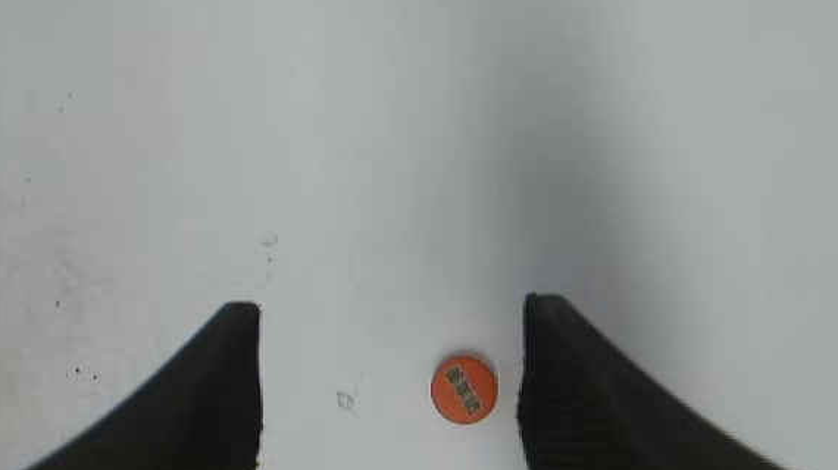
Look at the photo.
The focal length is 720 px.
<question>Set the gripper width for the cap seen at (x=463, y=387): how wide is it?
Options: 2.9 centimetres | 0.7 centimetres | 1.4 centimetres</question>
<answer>2.9 centimetres</answer>
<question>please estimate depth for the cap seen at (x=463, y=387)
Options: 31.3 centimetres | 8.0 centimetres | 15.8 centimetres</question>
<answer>31.3 centimetres</answer>
